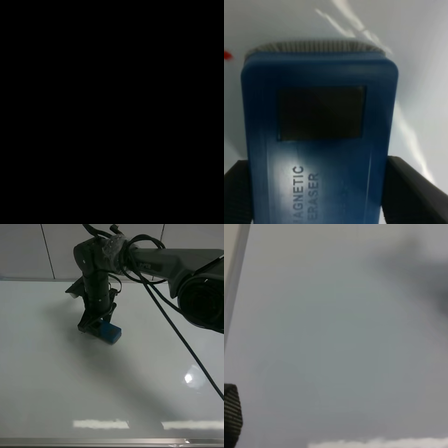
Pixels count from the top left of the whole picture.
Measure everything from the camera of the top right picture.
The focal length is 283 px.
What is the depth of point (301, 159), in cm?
10.5
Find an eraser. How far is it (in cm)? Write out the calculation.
Pixel: (318, 135)
Edge pixels: (246, 137), (389, 137)
Size in pixels = 389 - 246 = 143 px
True size ≈ 5.2 cm
Distance from the camera = focal length · true size / size in pixels = 283 · 5.2 / 143 = 10.3 cm
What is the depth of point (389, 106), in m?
0.101
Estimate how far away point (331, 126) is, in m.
0.102
